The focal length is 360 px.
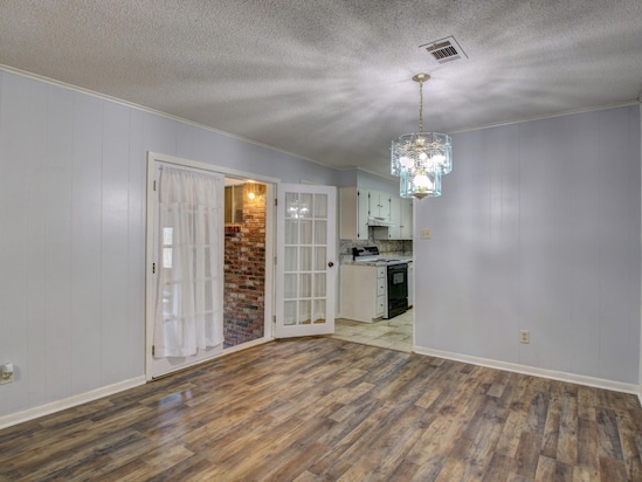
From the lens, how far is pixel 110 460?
7.13 ft

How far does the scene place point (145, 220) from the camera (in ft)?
11.0

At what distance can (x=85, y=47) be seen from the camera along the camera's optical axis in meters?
2.30

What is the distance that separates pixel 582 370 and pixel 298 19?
11.8ft

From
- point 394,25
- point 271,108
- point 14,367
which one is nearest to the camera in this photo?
point 394,25

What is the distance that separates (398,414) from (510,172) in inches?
99.3

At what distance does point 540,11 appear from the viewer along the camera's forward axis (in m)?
1.76

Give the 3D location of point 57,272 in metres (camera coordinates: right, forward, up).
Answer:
(-1.98, 2.83, -0.23)

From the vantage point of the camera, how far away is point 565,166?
3.17 m

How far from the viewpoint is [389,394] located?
2.97 meters

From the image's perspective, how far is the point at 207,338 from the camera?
3.83 metres

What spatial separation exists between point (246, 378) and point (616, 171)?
3777mm

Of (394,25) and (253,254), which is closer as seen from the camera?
(394,25)

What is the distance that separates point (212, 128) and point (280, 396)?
277cm

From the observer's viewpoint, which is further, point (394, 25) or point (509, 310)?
point (509, 310)

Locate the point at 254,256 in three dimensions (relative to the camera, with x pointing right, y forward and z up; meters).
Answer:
(-0.93, 5.12, -0.22)

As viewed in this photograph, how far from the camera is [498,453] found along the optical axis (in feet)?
6.95

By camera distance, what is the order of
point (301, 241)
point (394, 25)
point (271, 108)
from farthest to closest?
1. point (301, 241)
2. point (271, 108)
3. point (394, 25)

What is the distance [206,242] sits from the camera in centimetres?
382

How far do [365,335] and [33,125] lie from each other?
158 inches

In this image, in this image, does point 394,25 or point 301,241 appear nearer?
point 394,25

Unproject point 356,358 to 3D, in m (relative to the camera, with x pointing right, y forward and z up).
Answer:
(0.39, 3.88, -1.28)

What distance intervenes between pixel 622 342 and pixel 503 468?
6.07ft
